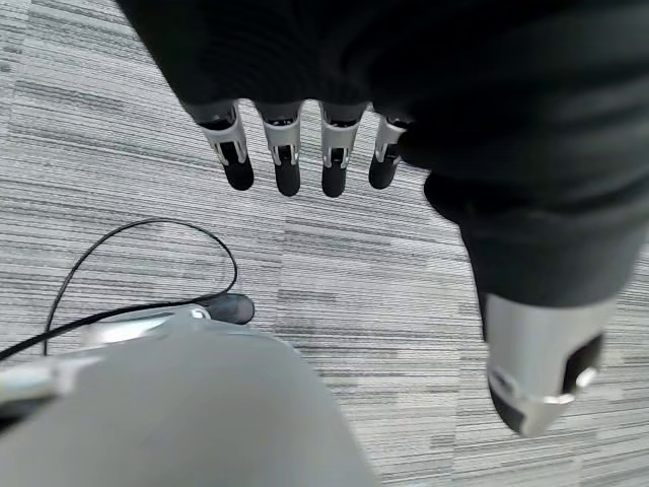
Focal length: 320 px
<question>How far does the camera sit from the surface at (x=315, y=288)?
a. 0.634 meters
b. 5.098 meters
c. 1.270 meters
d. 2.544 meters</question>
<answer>a. 0.634 meters</answer>
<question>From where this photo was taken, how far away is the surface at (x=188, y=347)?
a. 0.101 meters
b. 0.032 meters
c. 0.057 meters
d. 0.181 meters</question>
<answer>d. 0.181 meters</answer>
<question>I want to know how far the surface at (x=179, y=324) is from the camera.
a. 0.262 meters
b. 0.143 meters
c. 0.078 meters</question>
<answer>a. 0.262 meters</answer>
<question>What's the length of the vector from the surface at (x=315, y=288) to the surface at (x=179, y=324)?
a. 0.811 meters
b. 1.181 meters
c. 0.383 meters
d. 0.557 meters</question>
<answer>c. 0.383 meters</answer>
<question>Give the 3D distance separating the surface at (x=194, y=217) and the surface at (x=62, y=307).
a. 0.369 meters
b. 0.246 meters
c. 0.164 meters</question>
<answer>b. 0.246 meters</answer>
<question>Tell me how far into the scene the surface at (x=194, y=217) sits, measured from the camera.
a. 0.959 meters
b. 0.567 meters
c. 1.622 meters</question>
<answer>b. 0.567 meters</answer>
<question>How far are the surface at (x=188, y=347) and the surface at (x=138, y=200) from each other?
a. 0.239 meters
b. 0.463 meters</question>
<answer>b. 0.463 meters</answer>
